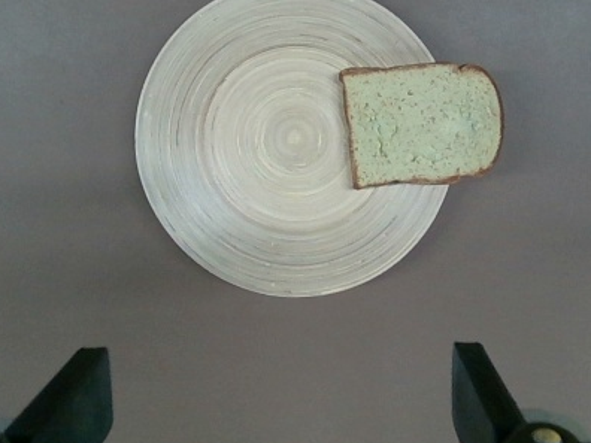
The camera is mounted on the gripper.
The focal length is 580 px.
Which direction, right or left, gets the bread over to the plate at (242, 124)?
left
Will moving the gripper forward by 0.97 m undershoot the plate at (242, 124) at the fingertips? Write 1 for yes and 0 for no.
0
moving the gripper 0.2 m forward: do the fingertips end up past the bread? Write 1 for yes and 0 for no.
0
